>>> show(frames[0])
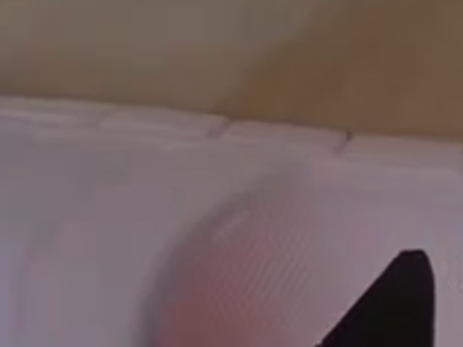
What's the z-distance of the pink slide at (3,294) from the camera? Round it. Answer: 7 inches from the camera.
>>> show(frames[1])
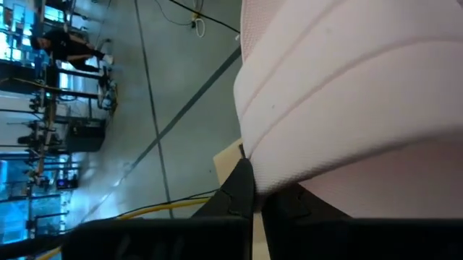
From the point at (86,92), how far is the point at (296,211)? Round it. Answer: Straight line: 195 inches.
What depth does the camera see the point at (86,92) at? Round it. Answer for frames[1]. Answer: I'd say 164 inches.
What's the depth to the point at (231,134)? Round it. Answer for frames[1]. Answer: Roughly 72 inches from the viewpoint.
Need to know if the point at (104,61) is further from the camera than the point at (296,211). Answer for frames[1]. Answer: Yes.
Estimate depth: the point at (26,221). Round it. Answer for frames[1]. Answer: Depth: 159 inches.
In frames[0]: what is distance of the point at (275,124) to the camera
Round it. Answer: 6 inches or so.
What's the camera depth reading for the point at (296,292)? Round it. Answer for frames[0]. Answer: It's 6 inches away.
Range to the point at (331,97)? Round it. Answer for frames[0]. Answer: I'd say 6 inches.
